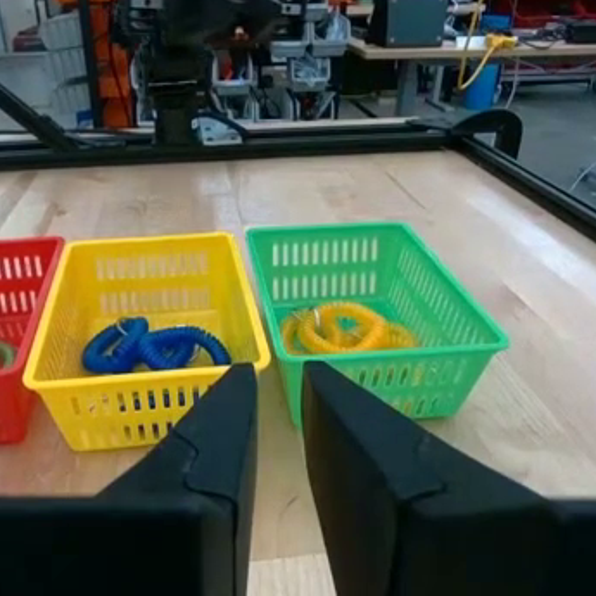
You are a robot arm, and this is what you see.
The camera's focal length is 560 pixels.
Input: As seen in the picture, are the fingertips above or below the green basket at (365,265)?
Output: below
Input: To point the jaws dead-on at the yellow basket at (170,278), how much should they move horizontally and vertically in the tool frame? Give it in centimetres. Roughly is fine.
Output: 5 cm to the left; 7 cm down
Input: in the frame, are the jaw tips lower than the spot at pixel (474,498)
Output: no
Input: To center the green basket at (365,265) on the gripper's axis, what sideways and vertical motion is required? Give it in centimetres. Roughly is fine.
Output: 9 cm to the right; 6 cm down
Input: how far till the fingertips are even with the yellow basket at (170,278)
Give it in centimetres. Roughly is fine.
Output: 26 cm
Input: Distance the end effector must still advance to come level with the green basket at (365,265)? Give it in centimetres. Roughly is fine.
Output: 27 cm
